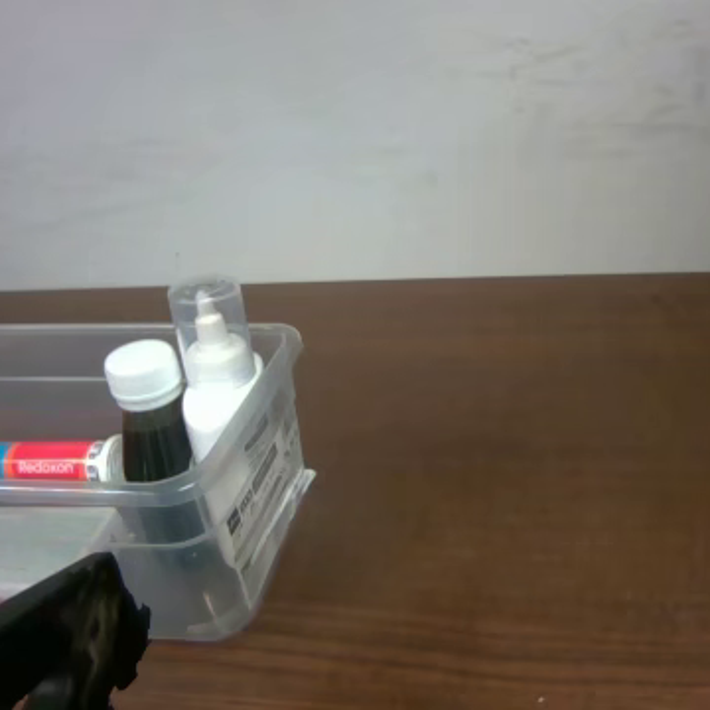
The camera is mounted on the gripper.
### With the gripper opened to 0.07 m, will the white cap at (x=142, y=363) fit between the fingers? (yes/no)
Yes.

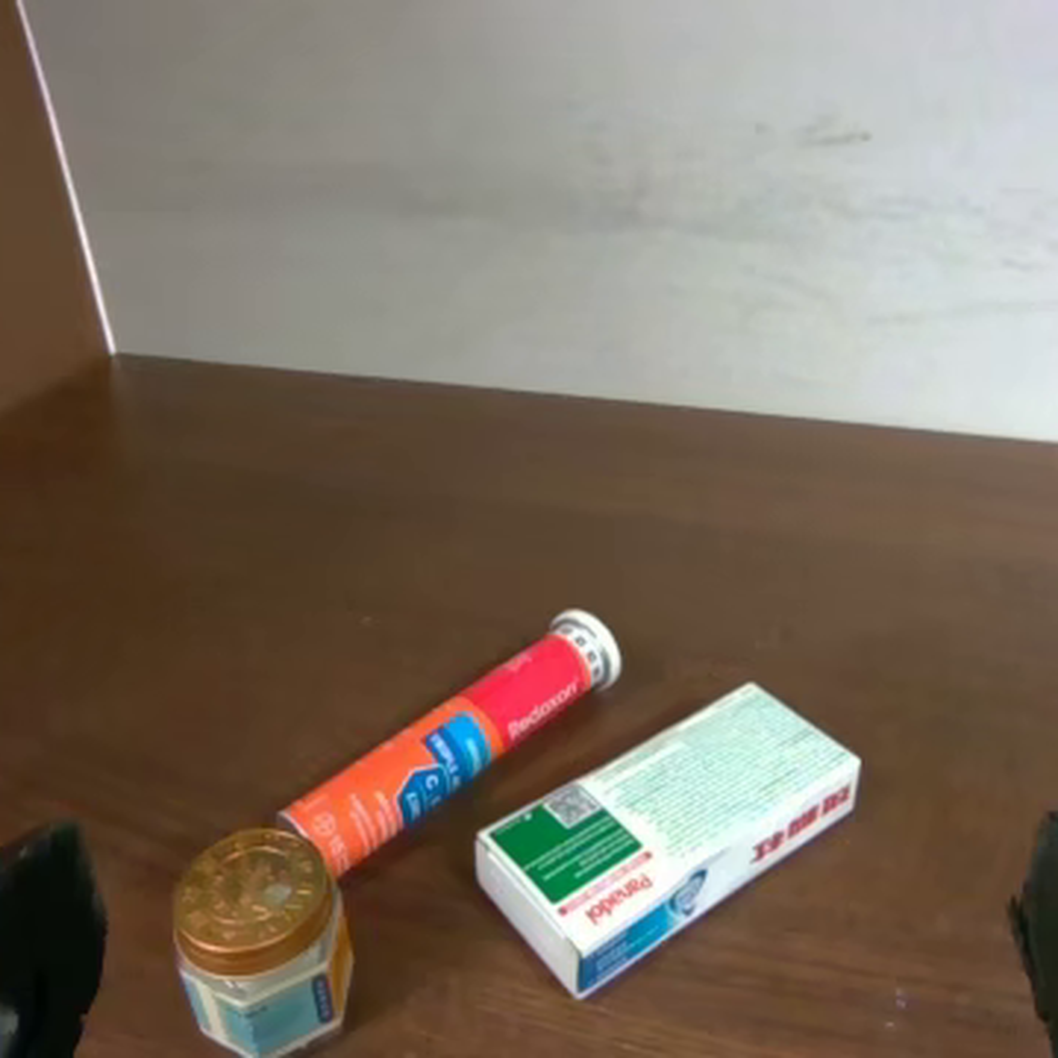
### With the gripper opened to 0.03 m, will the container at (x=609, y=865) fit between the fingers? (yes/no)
No.

